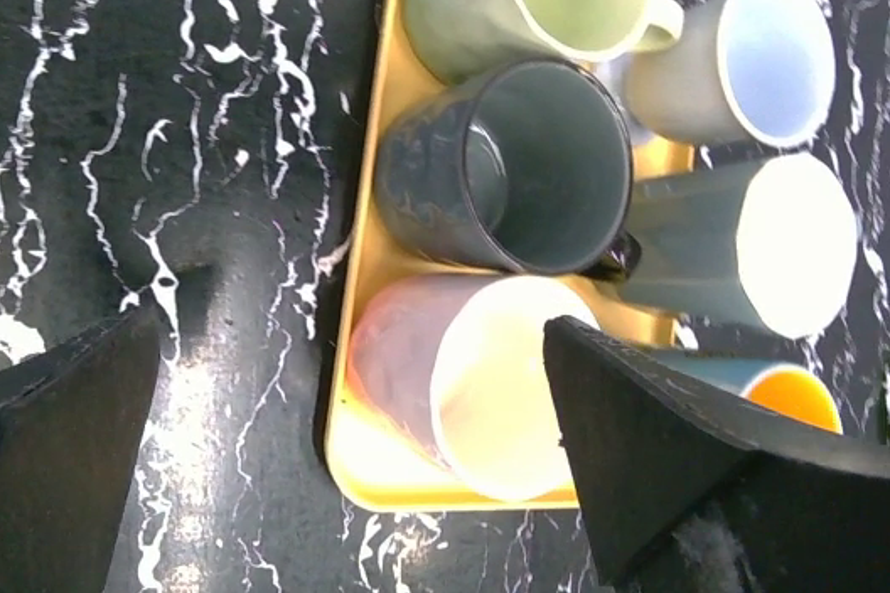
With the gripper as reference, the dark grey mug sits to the right.
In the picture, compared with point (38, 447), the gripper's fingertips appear higher.
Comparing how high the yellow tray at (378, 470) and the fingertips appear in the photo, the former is lower.
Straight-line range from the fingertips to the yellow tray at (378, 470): 20.2 cm.
